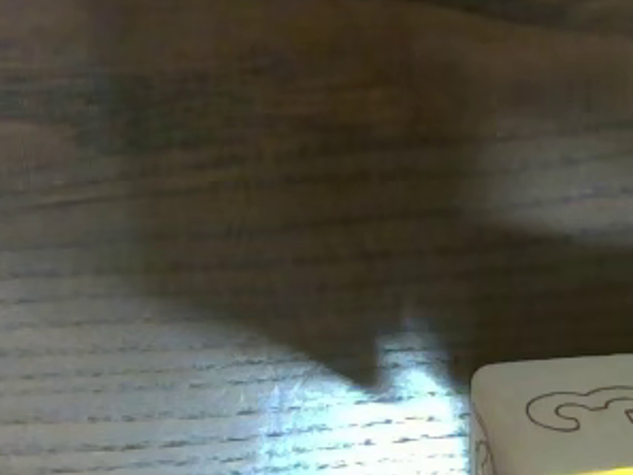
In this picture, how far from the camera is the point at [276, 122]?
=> 0.099m.
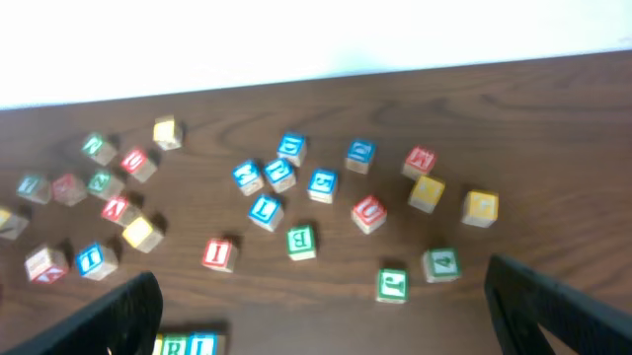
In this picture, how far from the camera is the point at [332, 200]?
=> 0.421m.
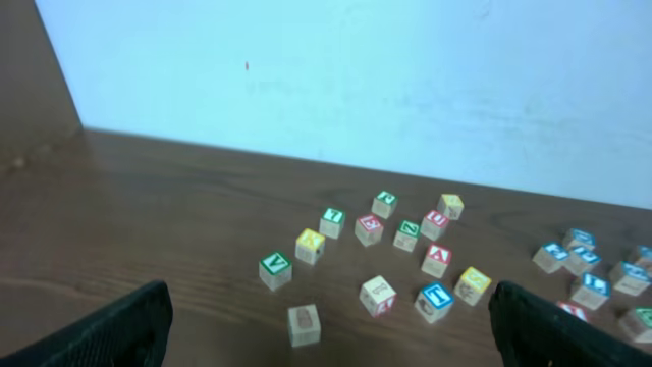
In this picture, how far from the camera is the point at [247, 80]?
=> 0.581m.
